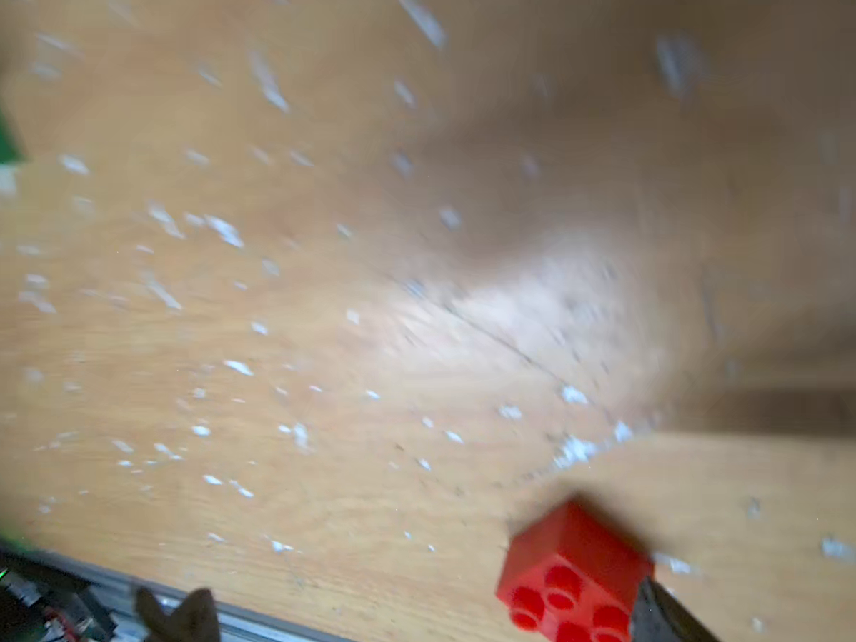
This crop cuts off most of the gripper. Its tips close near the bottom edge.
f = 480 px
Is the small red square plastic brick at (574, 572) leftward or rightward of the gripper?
right
